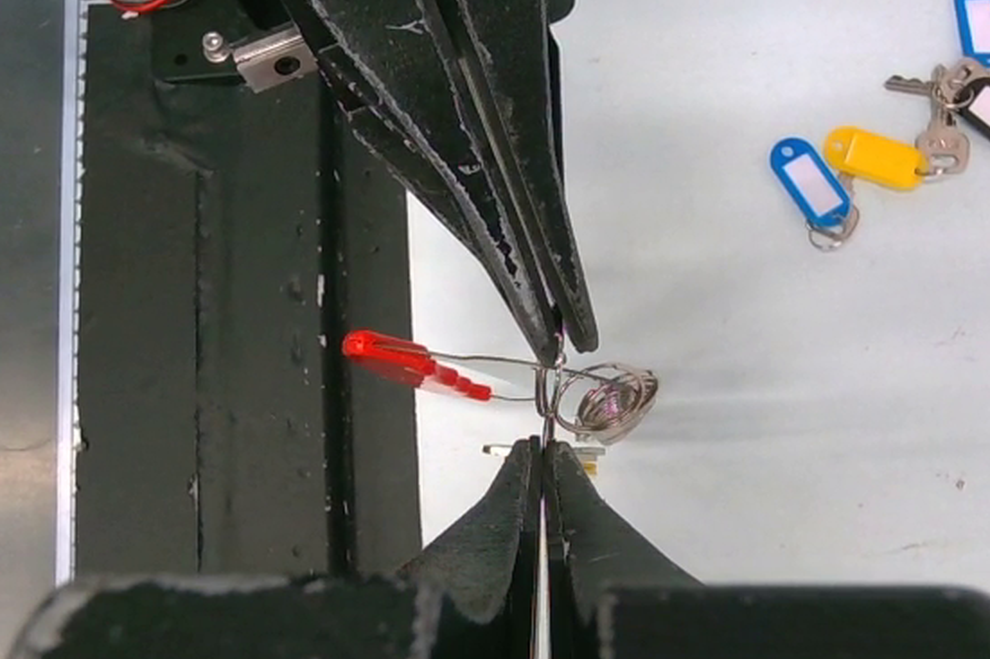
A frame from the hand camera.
(1) Is the yellow-tagged key at 886,162 too wide to fit between gripper fingers opened all the way to 0.011 meters?
A: No
B: Yes
Solution: B
(2) From the small silver key at 942,140, which vertical direction in the image leads to the blue-tagged key at 985,38? Select up or down.
A: down
B: up
Solution: B
(3) which direction does the small silver key at 942,140 have to move sideways to be centered in the pic?
A: right
B: left
Solution: B
(4) Measured from the camera's view, what's the offset of the blue-tagged key at 985,38 from the yellow-tagged key at 886,162 in left/right, up/down and forward/back?
A: 0.052 meters to the right, then 0.063 meters up, then 0.008 meters forward
B: 0.052 meters to the right, then 0.063 meters down, then 0.008 meters forward
C: 0.052 meters to the left, then 0.063 meters down, then 0.008 meters forward
D: 0.052 meters to the left, then 0.063 meters up, then 0.008 meters forward
Solution: A
